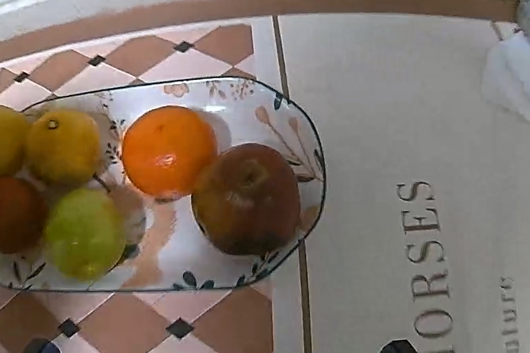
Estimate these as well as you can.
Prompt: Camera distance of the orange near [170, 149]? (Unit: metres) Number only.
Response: 0.263

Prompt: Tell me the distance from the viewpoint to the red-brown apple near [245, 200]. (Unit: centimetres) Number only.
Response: 23.5

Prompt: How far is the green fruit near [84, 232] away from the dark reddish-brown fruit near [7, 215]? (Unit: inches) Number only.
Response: 2.5

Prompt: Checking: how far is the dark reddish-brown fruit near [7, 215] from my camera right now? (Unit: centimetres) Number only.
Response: 26.8

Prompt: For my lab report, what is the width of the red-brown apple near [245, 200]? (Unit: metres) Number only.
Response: 0.063

